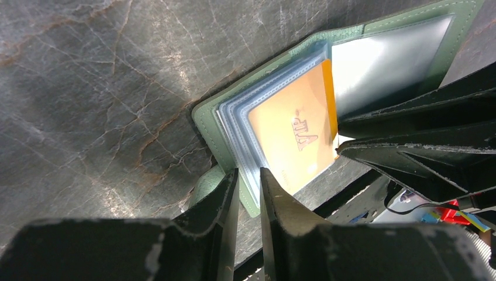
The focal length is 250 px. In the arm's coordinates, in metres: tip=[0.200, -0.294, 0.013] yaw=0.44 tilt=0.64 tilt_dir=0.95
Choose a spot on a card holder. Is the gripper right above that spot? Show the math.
Card holder: at (462, 19)
Going straight down, the gripper lands at: (248, 172)
Error right in the picture ≈ 0.123 m
Error up in the picture ≈ 0.078 m
Picture right, in the arm's axes = (cos(yaw), sin(yaw)) = (cos(0.44), sin(0.44)) = (0.905, 0.426)
Picture up, in the arm's axes = (-sin(yaw), cos(yaw)) = (-0.426, 0.905)
Move = error right × picture right + error up × picture up = 0.123 × (0.905, 0.426) + 0.078 × (-0.426, 0.905) = (0.078, 0.123) m
New position = tip + move = (0.200, -0.294) + (0.078, 0.123) = (0.278, -0.171) m
Distance to move = √(0.078² + 0.123²) = 0.146 m
Lined up (within 0.02 m)? 0.146 ≥ 0.02, so no
